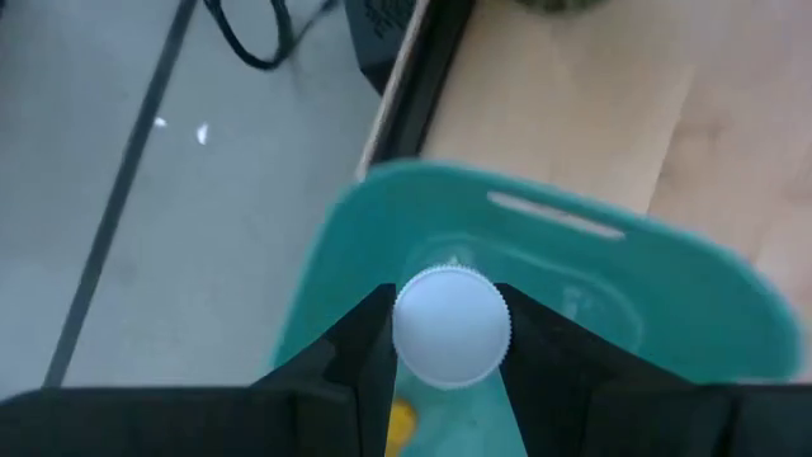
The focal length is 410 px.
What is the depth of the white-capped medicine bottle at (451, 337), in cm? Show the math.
True span ≈ 2.7 cm
Opposite edges: (451, 265), (451, 389)
Span in the image = 389 - 265 = 124 px
Depth = focal length * true span / span in the image = 410 * 2.7 / 124 = 8.9 cm
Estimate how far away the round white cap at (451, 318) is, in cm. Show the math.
True span ≈ 2.7 cm
Opposite edges: (451, 265), (451, 389)
Span in the image = 389 - 265 = 124 px
Depth = focal length * true span / span in the image = 410 * 2.7 / 124 = 8.9 cm
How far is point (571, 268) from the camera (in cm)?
18.5
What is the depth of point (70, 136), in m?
1.36
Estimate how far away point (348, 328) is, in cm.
8.0
